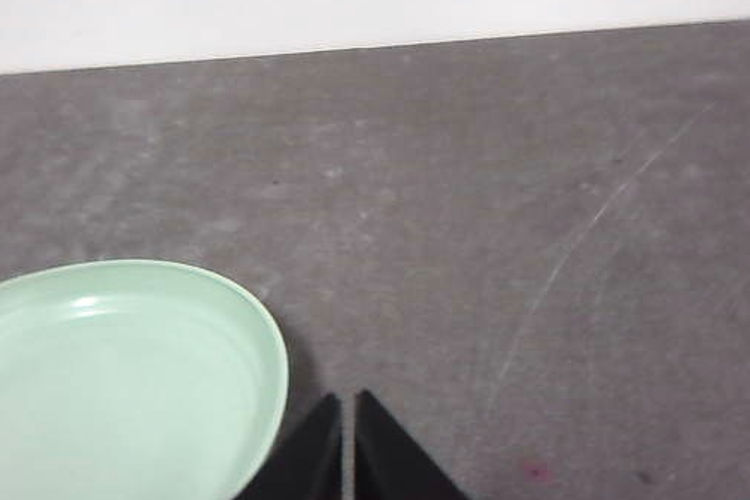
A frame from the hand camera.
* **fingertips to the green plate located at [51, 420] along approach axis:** 14.1 cm
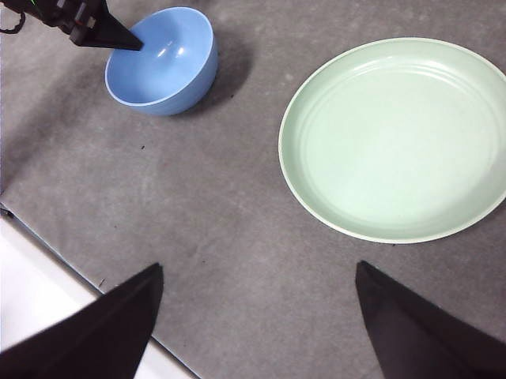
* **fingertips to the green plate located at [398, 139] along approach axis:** 21.8 cm
